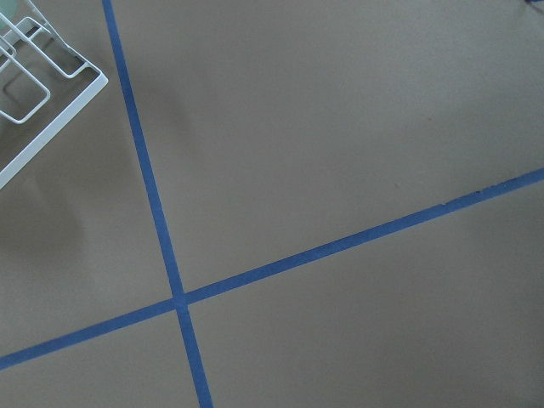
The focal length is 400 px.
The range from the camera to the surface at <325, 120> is 366 mm.
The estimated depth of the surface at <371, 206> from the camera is 337 mm.
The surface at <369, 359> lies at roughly 301 mm from the camera.
